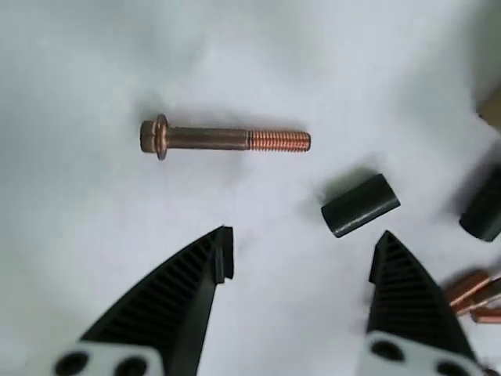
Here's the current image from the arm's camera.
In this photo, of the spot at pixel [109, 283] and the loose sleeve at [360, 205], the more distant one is the spot at pixel [109, 283].
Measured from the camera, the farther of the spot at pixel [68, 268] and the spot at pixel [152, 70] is the spot at pixel [68, 268].
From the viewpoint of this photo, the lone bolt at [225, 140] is 6 inches away.
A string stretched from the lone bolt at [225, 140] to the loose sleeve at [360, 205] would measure 3 inches.
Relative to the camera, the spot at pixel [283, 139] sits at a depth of 6 inches.
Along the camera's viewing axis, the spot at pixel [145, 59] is 6 inches out.
